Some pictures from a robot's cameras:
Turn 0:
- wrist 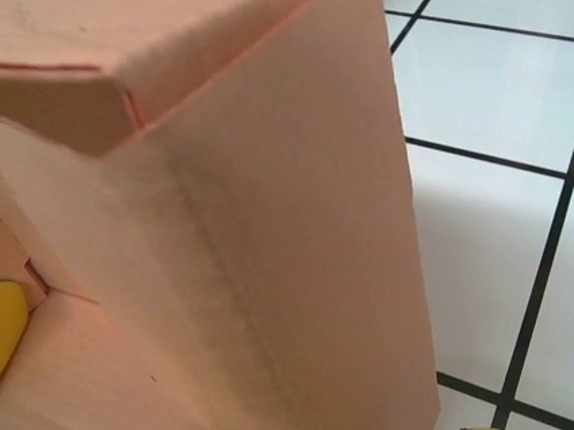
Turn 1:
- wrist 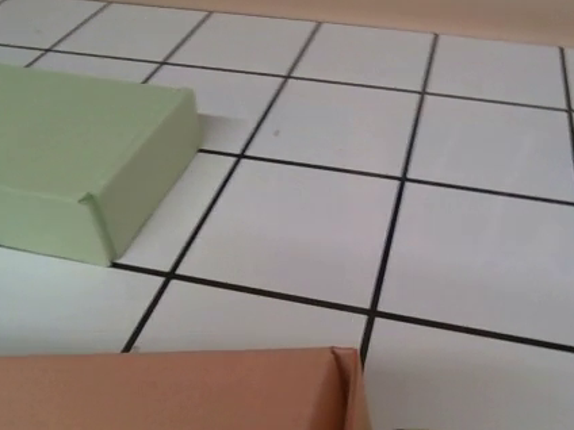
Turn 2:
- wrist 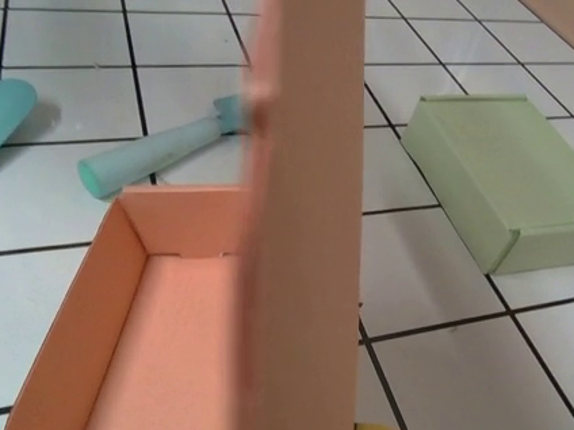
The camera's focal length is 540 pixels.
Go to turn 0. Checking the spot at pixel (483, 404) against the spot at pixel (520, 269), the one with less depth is the spot at pixel (483, 404).
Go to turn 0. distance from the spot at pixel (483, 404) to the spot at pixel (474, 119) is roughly 0.132 metres
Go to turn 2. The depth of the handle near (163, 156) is 0.373 metres.
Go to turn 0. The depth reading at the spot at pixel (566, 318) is 0.161 metres.
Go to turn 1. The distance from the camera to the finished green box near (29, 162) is 0.271 metres.
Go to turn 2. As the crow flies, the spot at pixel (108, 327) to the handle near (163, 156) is 0.165 metres.
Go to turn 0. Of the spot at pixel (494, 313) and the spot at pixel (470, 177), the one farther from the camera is the spot at pixel (470, 177).
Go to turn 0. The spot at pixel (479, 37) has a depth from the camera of 0.276 metres.
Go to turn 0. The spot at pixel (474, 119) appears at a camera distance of 0.232 metres.
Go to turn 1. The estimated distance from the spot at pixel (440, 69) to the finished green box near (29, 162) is 0.286 metres.
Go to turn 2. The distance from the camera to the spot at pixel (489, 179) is 0.355 metres.
